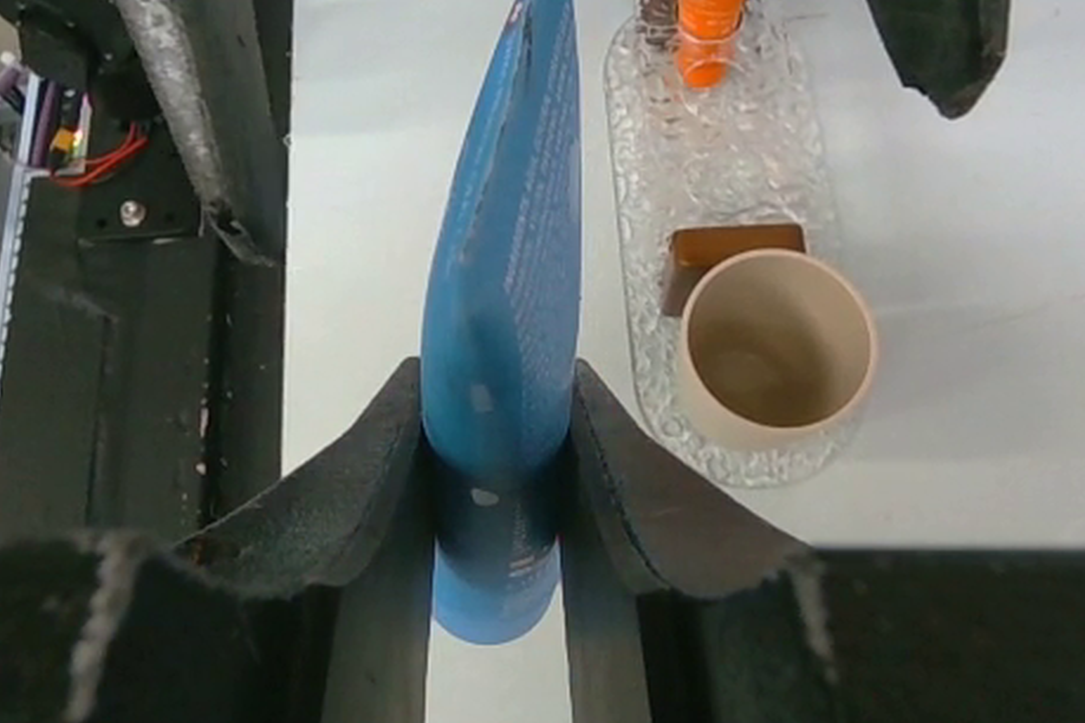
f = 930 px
(1) What is the distance between the camera and the blue toothpaste? Measure in millimetres.
Solution: approx. 89 millimetres
(2) From this photo, how wide is the cup seen at x=781, y=336? Measure in millimetres.
Solution: approx. 82 millimetres
(3) Give the 3D distance separating the cup seen at x=781, y=336 and the blue toothpaste seen at x=502, y=296. Measure in millimetres.
Solution: approx. 377 millimetres
